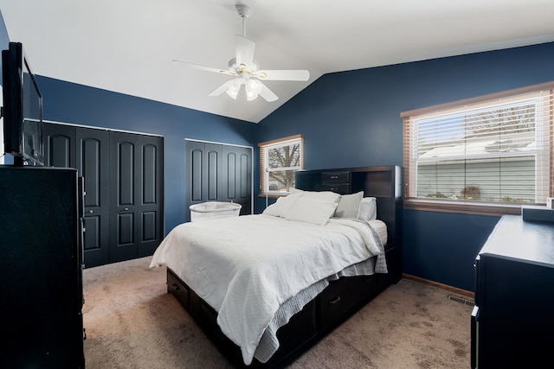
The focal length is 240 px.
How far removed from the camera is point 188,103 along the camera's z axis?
4.02 meters

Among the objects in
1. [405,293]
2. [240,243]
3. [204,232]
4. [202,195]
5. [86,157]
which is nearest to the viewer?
[240,243]

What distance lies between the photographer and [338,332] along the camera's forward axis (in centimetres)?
190

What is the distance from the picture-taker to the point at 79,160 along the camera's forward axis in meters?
3.23

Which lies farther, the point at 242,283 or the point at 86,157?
the point at 86,157

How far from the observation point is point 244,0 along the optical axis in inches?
79.7

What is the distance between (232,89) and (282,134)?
2.32m

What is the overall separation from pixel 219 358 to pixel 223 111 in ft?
12.7

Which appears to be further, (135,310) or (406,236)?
(406,236)

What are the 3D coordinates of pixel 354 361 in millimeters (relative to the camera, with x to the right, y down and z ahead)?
(517, 1184, 1585)

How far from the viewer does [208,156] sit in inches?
174

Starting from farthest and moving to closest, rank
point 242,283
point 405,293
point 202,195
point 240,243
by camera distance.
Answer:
point 202,195
point 405,293
point 240,243
point 242,283

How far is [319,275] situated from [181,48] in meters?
2.92

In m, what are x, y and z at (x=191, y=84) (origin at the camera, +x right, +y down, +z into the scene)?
(-1.29, -1.52, 3.60)

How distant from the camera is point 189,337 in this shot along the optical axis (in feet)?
6.04

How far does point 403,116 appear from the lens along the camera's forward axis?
114 inches

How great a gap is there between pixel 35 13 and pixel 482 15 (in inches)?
152

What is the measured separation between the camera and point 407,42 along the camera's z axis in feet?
7.84

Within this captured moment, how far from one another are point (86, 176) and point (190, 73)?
203 cm

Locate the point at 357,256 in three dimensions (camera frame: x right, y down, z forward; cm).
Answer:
(71, 64, 210)

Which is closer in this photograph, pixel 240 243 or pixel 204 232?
pixel 240 243

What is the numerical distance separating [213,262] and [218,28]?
2411 millimetres

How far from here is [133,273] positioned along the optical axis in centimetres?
313
